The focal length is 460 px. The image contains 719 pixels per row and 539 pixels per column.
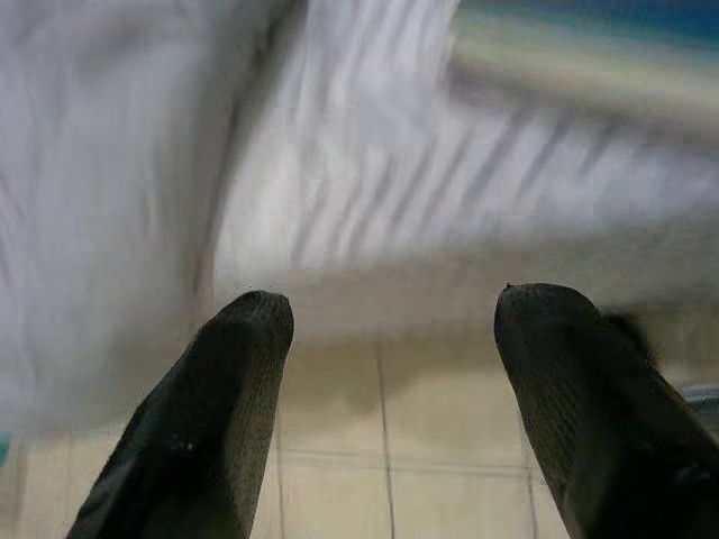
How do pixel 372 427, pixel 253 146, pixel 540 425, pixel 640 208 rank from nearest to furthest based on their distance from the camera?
pixel 540 425, pixel 640 208, pixel 253 146, pixel 372 427

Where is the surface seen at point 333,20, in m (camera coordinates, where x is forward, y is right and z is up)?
(0.171, -0.012, 0.094)

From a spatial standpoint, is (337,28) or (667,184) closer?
(667,184)

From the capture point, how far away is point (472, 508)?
61.6 centimetres

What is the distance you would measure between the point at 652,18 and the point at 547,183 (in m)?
0.053

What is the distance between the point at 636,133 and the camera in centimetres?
13.5

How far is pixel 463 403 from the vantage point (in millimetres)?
625

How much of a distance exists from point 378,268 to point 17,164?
161mm

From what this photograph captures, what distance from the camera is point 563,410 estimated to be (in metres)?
0.069

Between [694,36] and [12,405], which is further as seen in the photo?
[12,405]

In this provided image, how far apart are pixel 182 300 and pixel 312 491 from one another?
0.588 m

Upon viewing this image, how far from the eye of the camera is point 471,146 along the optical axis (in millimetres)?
154

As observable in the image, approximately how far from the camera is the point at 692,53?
125mm

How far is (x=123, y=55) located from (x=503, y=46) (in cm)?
13.8

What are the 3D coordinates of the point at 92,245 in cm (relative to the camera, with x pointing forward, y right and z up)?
(19.8, -11.9, 1.0)

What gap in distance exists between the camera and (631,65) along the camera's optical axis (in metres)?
0.131

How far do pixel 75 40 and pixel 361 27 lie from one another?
0.110 metres

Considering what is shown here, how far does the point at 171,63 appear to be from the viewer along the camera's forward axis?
177mm

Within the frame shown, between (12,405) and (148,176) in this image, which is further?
(12,405)

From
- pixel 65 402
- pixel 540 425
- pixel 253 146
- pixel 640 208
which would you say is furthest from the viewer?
pixel 65 402

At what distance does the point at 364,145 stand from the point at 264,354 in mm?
109

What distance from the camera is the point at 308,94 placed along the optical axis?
176 millimetres

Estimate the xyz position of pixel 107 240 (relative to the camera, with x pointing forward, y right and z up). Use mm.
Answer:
(199, -113, 12)
